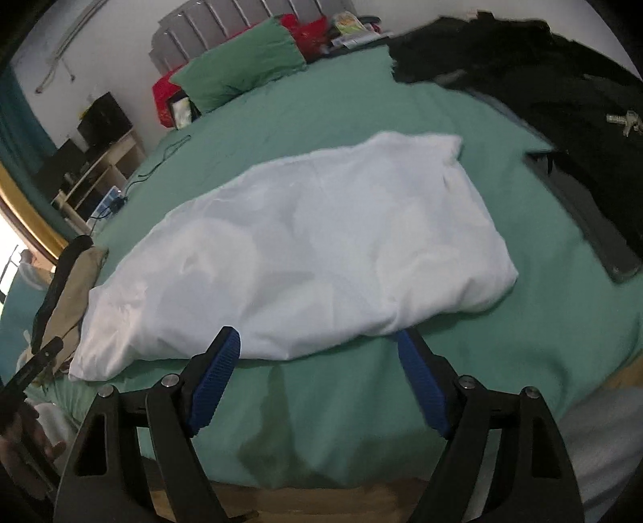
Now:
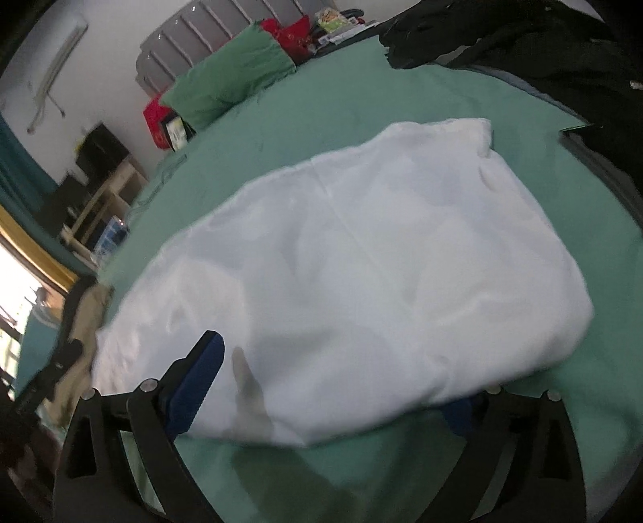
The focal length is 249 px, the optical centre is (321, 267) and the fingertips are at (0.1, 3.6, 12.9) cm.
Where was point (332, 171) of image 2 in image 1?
[327, 164]
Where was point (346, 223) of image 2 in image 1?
[333, 204]
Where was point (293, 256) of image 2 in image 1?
[289, 224]
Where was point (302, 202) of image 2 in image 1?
[300, 186]
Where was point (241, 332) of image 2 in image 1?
[245, 275]
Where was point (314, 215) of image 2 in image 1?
[309, 195]
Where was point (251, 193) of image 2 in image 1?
[256, 175]
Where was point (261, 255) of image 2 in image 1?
[262, 221]
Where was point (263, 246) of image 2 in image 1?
[265, 215]
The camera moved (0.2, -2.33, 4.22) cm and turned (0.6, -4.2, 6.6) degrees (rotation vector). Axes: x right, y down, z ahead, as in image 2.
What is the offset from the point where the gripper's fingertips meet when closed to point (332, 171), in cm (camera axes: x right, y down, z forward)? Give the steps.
Match in image 1: (327, 164)
Lens distortion: small
Corrected for the turn = (327, 164) rotated by (-0.6, 4.2, -6.6) degrees = (333, 166)
Parallax in y = 166 - 171 = -5 px, too small to triangulate
Estimated depth: about 18.4 cm
Right of the camera: about 0.9 cm
Down from the camera: about -7.5 cm
Offset = (right, down, depth) - fingertips = (0.9, -7.5, 18.4) - (0.1, 3.6, 12.9) = (0.8, -11.1, 5.5) cm
If I closed now, would that point be between the fingertips? no
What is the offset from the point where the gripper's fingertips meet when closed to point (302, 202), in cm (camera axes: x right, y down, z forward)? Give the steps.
Match in image 1: (300, 186)
Lens distortion: too large to triangulate
Estimated depth: about 18.0 cm
Right of the camera = (x - centre x) * depth / focal length = (302 - 321) * 18.0 / 249 = -1.4 cm
Down from the camera = (y - centre y) * depth / focal length = (202 - 267) * 18.0 / 249 = -4.7 cm
Offset = (right, down, depth) - fingertips = (-1.4, -4.7, 18.0) - (0.1, 3.6, 12.9) = (-1.5, -8.3, 5.1) cm
If I closed now, would that point be between the fingertips? no
